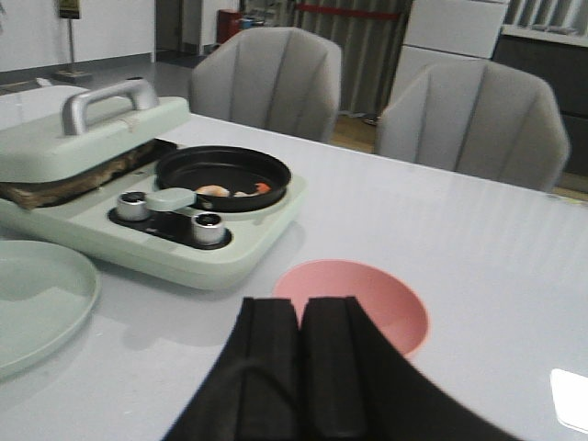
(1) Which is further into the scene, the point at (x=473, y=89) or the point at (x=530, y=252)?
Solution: the point at (x=473, y=89)
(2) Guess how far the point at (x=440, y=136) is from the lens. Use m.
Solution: 1.27 m
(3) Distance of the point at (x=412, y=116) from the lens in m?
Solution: 1.24 m
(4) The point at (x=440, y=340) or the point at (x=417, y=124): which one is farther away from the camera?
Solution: the point at (x=417, y=124)
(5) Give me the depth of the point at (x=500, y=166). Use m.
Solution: 1.22 m
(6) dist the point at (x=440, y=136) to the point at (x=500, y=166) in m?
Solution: 0.17 m
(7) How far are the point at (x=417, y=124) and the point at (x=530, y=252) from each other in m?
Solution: 0.69 m
